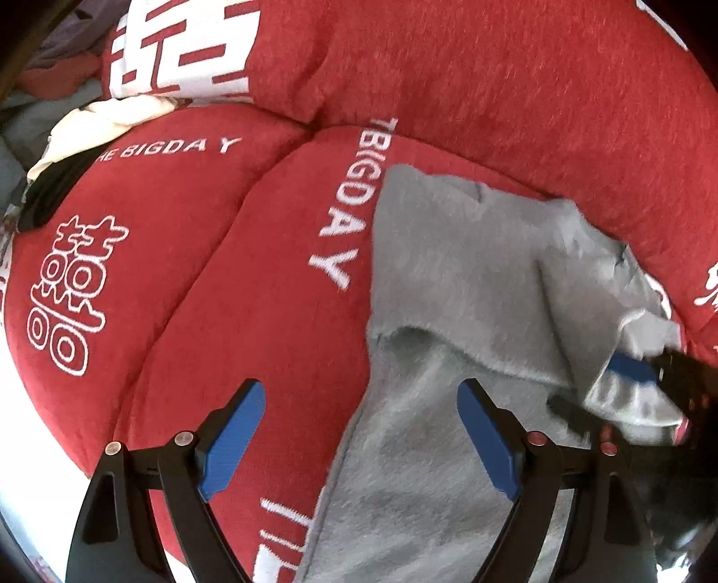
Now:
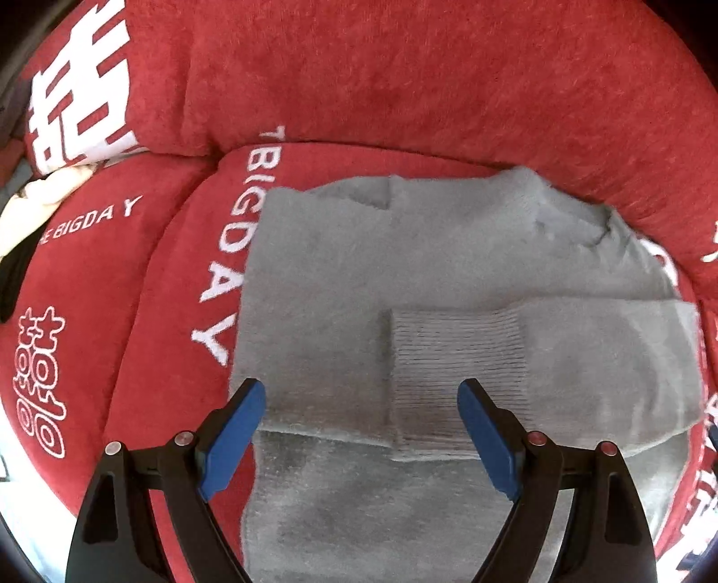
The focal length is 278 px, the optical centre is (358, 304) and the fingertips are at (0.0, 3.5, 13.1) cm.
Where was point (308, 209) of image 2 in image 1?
[429, 187]
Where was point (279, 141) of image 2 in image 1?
[388, 131]
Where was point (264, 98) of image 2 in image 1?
[392, 93]
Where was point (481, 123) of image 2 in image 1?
[549, 161]
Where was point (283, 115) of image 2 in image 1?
[400, 112]
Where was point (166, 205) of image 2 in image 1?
[266, 153]
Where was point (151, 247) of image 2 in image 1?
[247, 185]
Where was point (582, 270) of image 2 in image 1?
[599, 283]
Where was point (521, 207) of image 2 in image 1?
[564, 227]
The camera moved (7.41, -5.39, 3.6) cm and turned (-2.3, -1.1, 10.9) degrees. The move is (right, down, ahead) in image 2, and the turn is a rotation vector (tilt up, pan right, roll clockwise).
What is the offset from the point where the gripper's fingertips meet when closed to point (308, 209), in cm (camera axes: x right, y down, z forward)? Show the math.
Match in image 1: (429, 187)
Lens distortion: too large to triangulate
Estimated depth ≈ 18.2 cm
Right of the camera ≈ -3.5 cm
Down from the camera ≈ -6.6 cm
From the fingertips = (right, down, depth) - fingertips = (-3.5, -6.6, 18.2) - (0.0, 3.5, 13.1) = (-3.5, -10.1, 5.1) cm
If I closed now, would that point be between the fingertips? no
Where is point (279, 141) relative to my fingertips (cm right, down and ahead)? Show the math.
Match in image 1: (388, 131)
Lens distortion: too large to triangulate
Estimated depth ≈ 22.0 cm
Right of the camera ≈ -7.4 cm
Down from the camera ≈ -15.3 cm
From the fingertips = (right, down, depth) - fingertips = (-7.4, -15.3, 22.0) - (0.0, 3.5, 13.1) = (-7.4, -18.8, 8.9) cm
If I closed now, would that point be between the fingertips? no
